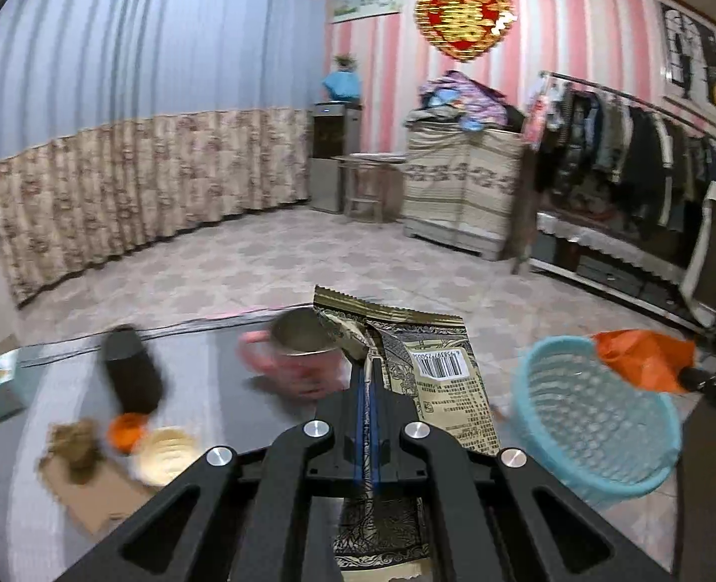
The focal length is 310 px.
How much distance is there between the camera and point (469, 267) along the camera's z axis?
6.021ft

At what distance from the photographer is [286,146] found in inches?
101.67

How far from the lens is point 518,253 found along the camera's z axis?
77.88 inches

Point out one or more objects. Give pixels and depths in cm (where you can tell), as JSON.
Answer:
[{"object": "orange scrap", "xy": [125, 430], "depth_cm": 20.4}, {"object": "basket", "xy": [591, 425], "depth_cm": 34.3}, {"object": "orange bag", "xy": [641, 358]}, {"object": "cream lid", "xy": [165, 456], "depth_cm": 19.5}, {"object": "pink mug", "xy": [301, 350]}, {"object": "striped grey table", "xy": [25, 476]}]

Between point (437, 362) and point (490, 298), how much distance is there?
1.491 m

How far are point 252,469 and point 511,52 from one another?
105.28 inches

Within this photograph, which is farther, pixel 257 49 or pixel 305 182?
pixel 305 182

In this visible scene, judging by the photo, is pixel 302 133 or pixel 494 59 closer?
pixel 494 59

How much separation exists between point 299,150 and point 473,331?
2359mm

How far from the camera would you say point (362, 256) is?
1.882 meters

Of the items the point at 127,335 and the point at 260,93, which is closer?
the point at 127,335

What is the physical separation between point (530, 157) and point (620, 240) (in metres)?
0.807

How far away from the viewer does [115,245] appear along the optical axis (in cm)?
167.3

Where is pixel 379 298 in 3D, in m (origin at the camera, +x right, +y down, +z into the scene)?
(0.101, 0.033, 1.438)

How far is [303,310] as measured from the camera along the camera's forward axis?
29.8cm

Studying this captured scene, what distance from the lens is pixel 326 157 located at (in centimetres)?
263.5

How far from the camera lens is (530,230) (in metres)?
1.892

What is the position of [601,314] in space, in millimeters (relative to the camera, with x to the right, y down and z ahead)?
(1402, 133, 1371)
